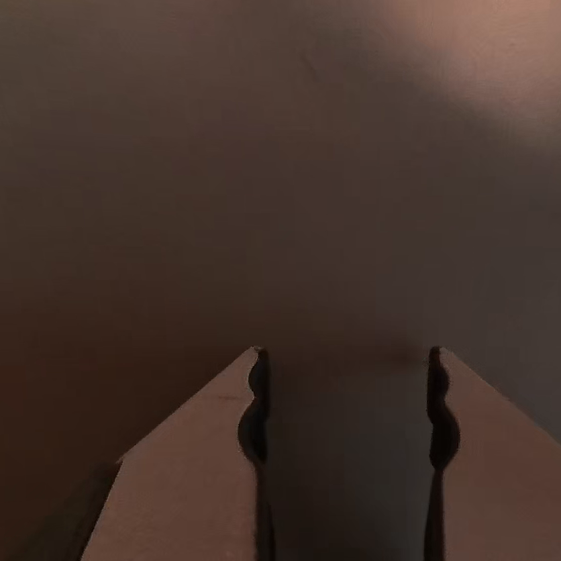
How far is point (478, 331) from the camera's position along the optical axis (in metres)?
0.155

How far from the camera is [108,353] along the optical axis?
0.165 m

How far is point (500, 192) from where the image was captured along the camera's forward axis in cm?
17.6

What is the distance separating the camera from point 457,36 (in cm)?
20.6

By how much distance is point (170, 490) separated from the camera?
0.084m
